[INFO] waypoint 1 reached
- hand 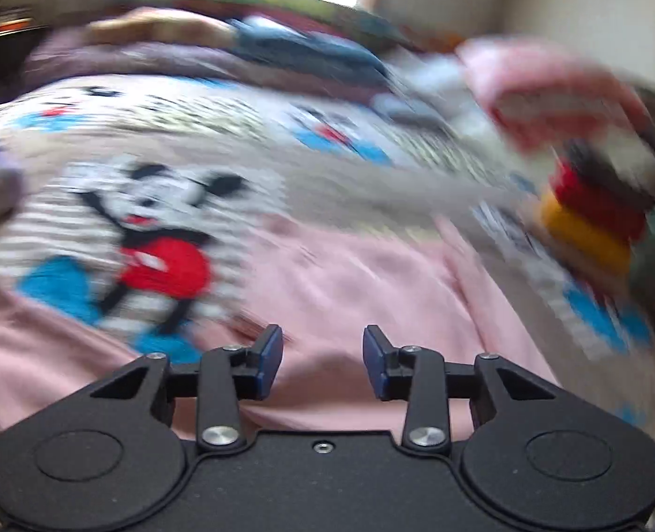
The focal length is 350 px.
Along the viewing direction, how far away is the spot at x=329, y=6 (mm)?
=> 1291 mm
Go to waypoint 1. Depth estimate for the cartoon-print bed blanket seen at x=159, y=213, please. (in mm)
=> 320 mm
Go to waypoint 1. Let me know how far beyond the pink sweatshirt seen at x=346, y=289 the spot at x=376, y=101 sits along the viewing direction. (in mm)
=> 851 mm
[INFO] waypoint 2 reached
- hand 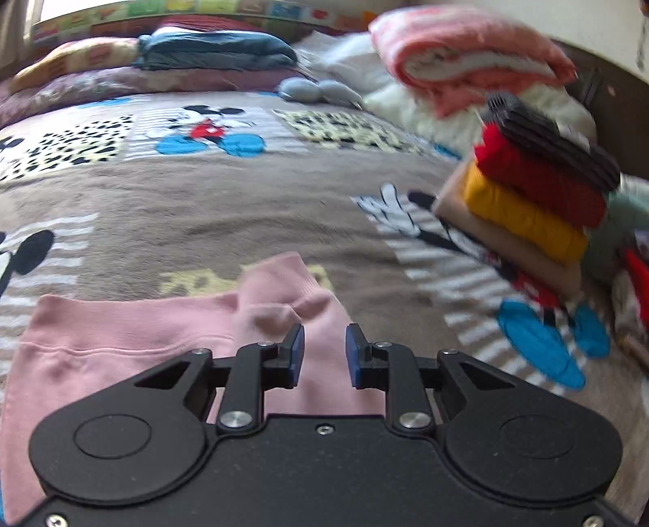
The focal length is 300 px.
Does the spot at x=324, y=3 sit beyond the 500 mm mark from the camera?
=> Yes
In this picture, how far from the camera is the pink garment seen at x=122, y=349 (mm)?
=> 158 mm
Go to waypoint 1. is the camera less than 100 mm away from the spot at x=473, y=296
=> No
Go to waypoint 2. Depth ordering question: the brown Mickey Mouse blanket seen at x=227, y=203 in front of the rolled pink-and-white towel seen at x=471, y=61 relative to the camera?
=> Yes
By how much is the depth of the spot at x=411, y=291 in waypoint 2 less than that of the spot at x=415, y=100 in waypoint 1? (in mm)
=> 917 mm
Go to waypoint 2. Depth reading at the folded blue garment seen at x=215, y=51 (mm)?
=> 799 mm
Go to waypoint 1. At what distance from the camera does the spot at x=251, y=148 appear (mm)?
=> 518 mm
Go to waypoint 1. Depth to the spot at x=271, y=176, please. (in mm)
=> 451 mm
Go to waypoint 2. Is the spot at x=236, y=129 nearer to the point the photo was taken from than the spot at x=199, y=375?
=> No
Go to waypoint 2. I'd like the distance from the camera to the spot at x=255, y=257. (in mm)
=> 262 mm
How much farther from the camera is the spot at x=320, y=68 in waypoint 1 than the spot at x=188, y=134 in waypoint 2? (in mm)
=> 620 mm
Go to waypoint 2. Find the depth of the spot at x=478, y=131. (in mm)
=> 600 mm
